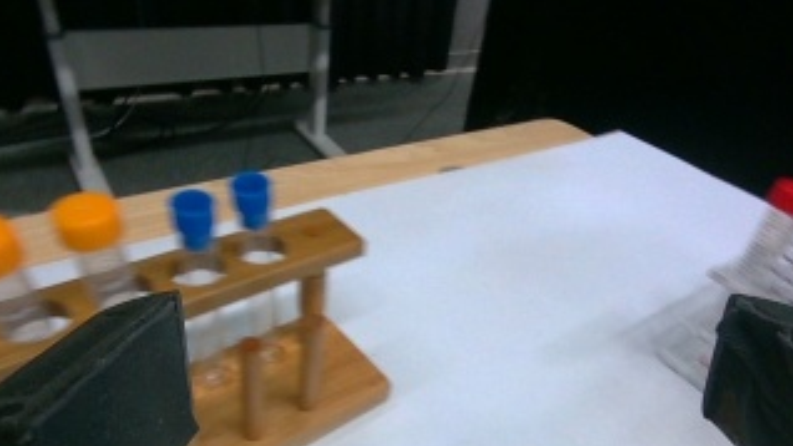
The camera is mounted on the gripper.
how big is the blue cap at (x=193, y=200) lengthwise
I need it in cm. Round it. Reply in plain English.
The longest side of the blue cap at (x=193, y=200) is approximately 2 cm.
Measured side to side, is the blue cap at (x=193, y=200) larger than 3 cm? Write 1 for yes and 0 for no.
0
